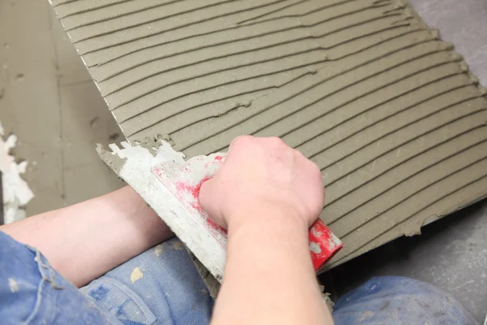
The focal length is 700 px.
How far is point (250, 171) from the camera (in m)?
0.589
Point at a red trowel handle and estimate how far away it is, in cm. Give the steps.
Location: (322, 244)
Opposite edges: (320, 218), (322, 267)
Size in pixels = √((322 - 320)² + (267 - 218)²) = 49 px
Actual size ≈ 4.4 cm
Distance = focal length · actual size / size in pixels = 700 · 4.4 / 49 = 62.9 cm
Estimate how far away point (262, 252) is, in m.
0.534
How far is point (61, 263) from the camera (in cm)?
65.7
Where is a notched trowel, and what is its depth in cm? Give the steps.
Location: (183, 199)
Opposite edges: (97, 148), (321, 267)
Size in pixels = √((321 - 97)² + (267 - 148)²) = 254 px
Actual size ≈ 23.3 cm
Distance = focal length · actual size / size in pixels = 700 · 23.3 / 254 = 64.2 cm
